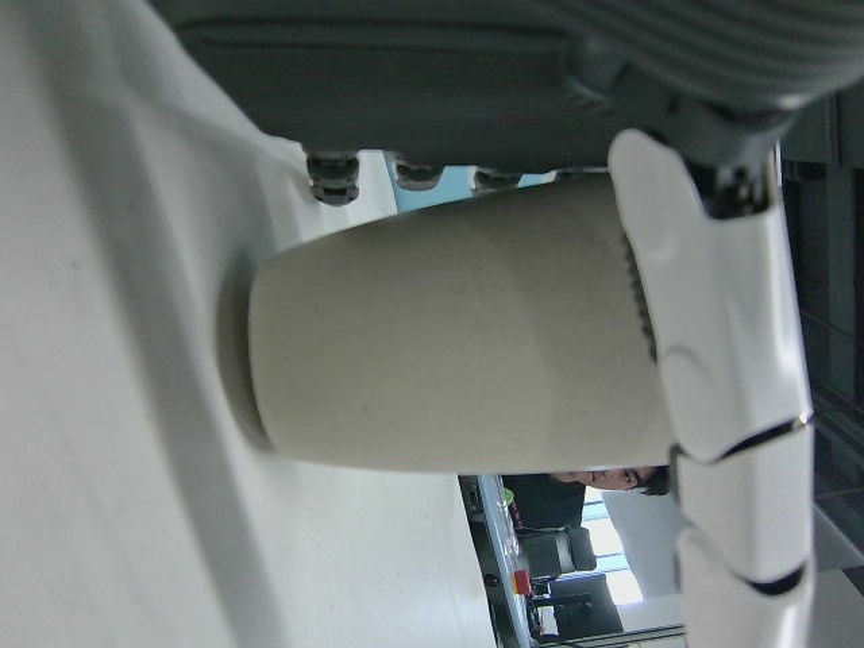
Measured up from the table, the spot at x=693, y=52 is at 3.5 inches.
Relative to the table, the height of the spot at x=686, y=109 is 3.5 inches.
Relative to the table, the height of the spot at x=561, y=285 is 3.0 inches.
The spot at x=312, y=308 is 1.1 inches above the table.
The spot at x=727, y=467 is 3.6 inches above the table.
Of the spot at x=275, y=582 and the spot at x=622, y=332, the spot at x=275, y=582 is lower.
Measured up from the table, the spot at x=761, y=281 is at 3.8 inches.
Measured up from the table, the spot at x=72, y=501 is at 0.0 inches.
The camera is 2.6 inches above the table.
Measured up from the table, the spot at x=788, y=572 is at 3.8 inches.
